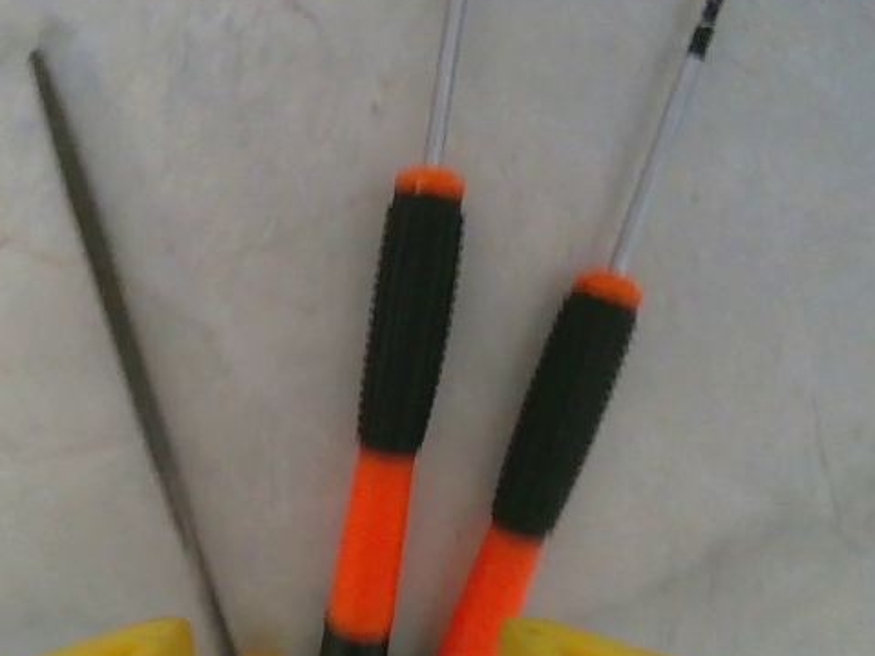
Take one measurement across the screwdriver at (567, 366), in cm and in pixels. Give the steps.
Actual size ≈ 1.2 cm
Endpoints: (541, 357), (613, 384)
Size in the image = √((613 - 541)² + (384 - 357)²) = 77 px
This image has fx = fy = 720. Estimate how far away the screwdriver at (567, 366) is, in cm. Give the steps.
Depth = focal length · actual size / size in the image = 720 · 1.2 / 77 = 11.2 cm
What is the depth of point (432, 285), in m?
0.113
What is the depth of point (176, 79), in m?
0.117
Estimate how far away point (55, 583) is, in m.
0.134
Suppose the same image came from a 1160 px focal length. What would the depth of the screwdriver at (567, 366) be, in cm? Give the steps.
Depth = focal length · actual size / size in the image = 1160 · 1.2 / 77 = 18.1 cm
